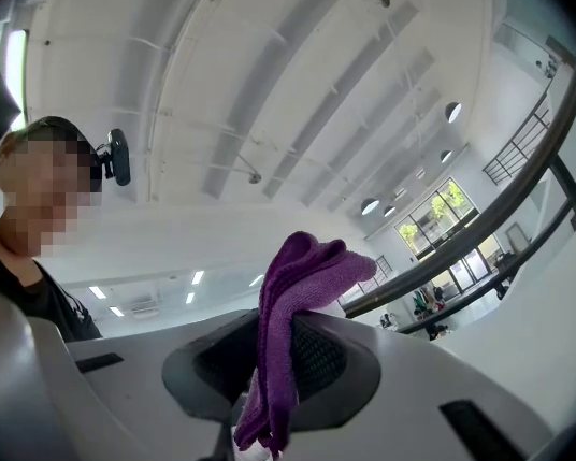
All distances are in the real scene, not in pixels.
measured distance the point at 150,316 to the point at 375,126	10.60 m.
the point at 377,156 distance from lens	4.93 m.
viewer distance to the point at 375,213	7.09 m.
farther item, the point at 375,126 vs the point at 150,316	The point at 150,316.
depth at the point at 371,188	6.13 m.
